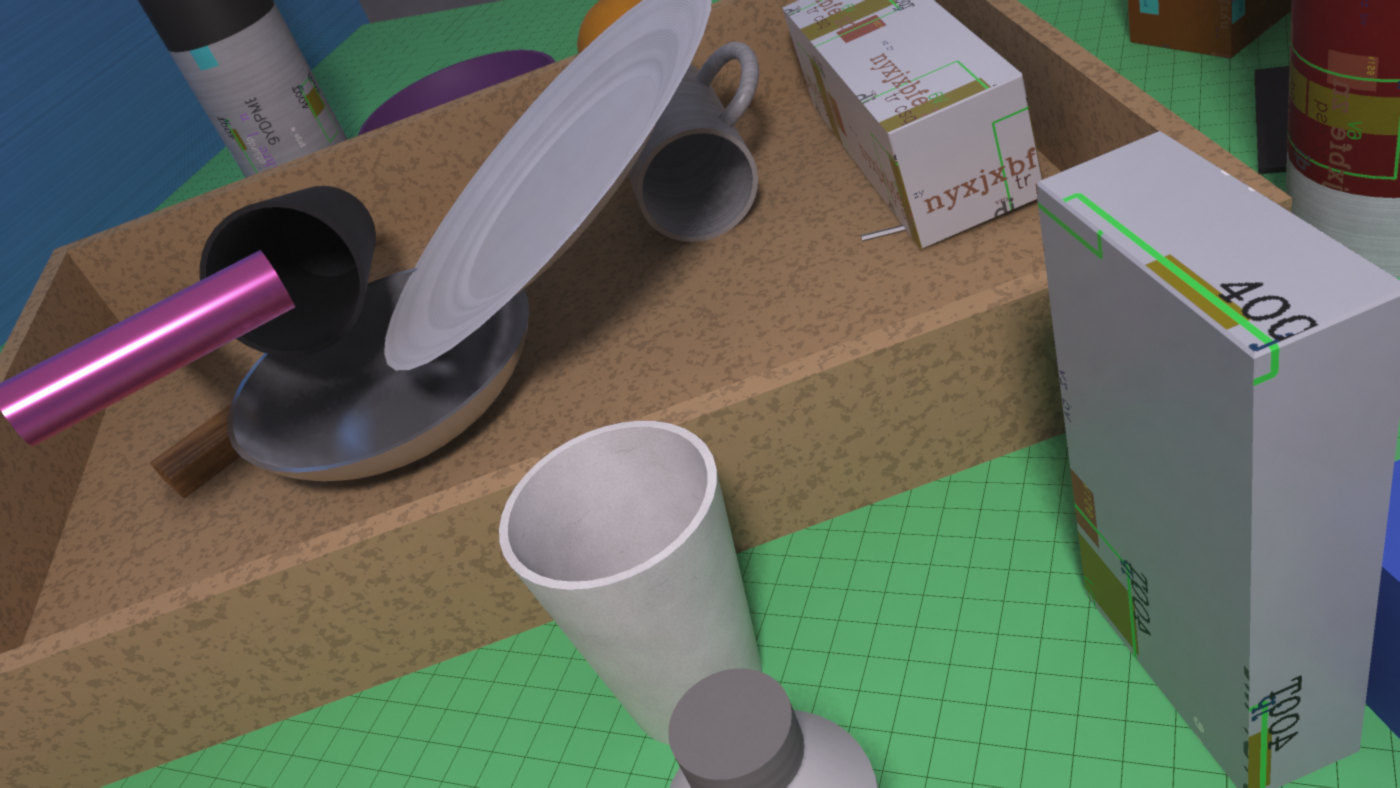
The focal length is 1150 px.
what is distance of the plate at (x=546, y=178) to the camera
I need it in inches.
~24.2 in
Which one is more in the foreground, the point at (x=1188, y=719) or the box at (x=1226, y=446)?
the box at (x=1226, y=446)
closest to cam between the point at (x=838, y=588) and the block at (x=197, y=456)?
the point at (x=838, y=588)
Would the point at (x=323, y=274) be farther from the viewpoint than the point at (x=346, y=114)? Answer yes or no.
no
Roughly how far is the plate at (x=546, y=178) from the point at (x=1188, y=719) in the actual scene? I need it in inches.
~16.1 in
